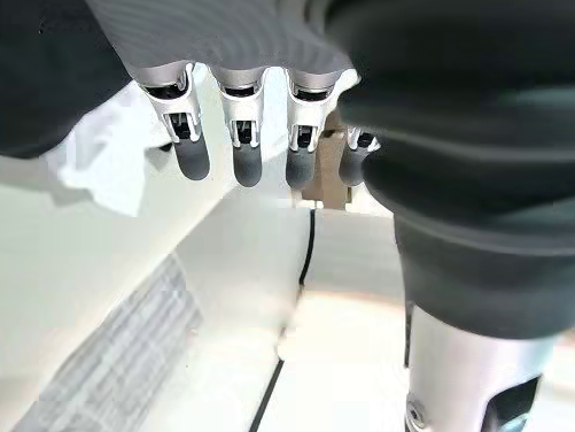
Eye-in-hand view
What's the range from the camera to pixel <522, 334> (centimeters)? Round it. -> Looks like 8cm.
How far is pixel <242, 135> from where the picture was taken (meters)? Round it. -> Looks like 0.15m.
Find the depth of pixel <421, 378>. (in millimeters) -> It's 113mm away.
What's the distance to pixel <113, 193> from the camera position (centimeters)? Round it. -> Somewhere near 35cm.
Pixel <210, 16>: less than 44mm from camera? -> No
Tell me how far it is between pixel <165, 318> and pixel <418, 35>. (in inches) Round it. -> Around 47in.
